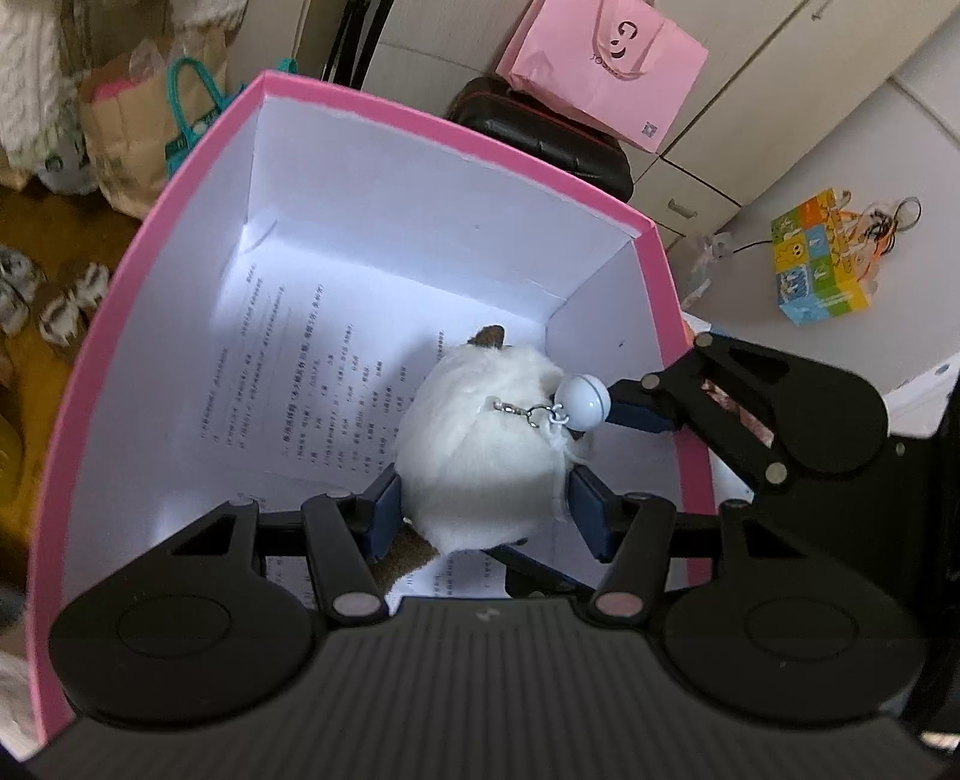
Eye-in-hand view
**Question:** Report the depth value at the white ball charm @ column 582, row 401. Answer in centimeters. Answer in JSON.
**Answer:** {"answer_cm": 14.0}

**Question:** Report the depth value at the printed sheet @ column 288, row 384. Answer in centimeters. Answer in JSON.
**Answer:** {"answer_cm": 20.3}

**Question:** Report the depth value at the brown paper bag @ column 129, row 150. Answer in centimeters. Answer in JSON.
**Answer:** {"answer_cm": 52.9}

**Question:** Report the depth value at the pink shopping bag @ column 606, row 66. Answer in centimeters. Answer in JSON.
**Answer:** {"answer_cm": 61.4}

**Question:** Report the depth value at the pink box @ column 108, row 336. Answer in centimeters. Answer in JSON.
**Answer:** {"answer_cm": 8.6}

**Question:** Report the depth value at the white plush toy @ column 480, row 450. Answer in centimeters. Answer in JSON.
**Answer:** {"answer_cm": 13.5}

